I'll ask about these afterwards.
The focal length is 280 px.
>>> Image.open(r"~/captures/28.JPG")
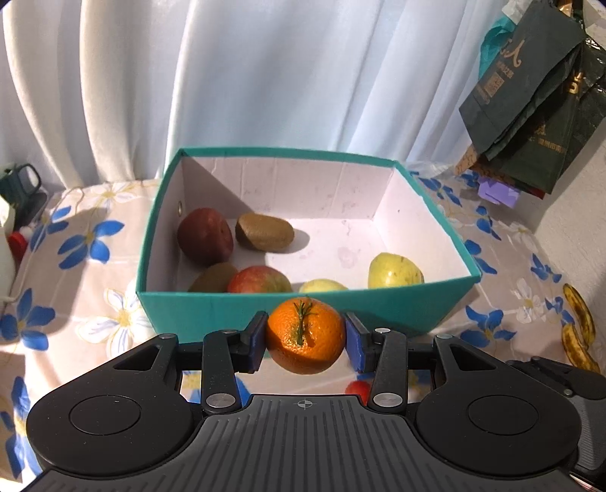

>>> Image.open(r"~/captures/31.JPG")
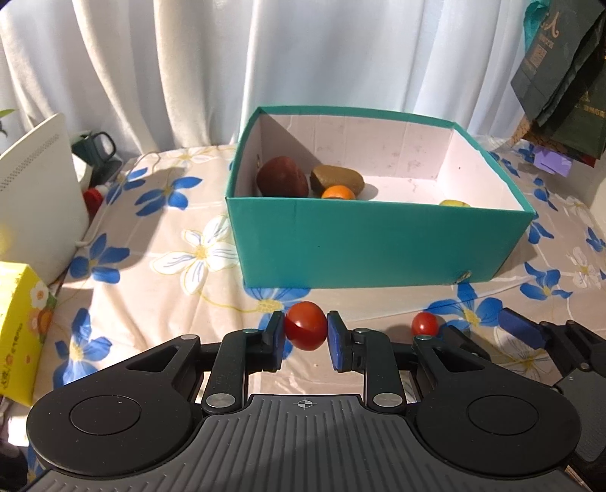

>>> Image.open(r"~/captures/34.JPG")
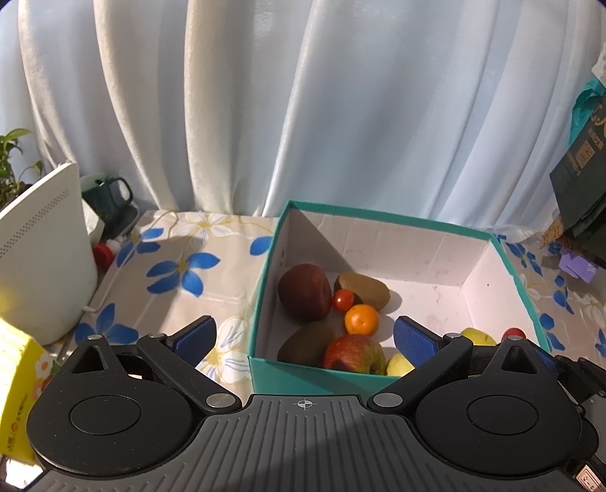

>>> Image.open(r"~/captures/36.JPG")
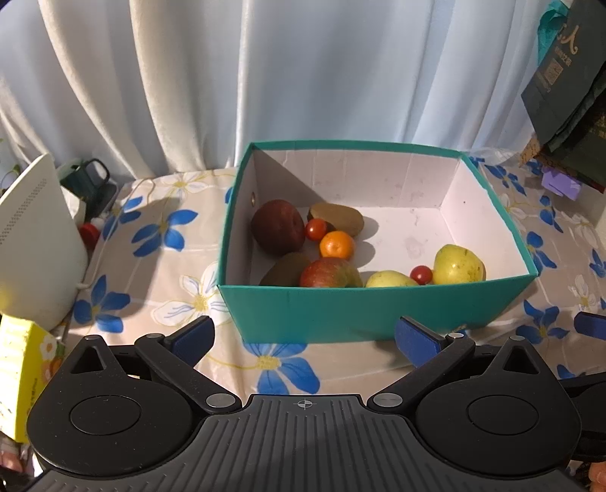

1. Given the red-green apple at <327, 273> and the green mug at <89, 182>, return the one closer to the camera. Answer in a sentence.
The red-green apple is in front.
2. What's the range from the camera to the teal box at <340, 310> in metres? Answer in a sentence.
That's 0.213 m.
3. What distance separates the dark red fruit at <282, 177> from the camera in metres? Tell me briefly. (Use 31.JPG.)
Roughly 0.307 m.
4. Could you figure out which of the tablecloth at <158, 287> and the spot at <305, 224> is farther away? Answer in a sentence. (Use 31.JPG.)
The tablecloth at <158, 287> is farther.
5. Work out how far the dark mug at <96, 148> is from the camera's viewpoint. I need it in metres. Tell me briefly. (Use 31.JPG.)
0.394 m or so.
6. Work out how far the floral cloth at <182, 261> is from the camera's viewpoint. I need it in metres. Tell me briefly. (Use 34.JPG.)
Looks like 0.381 m.
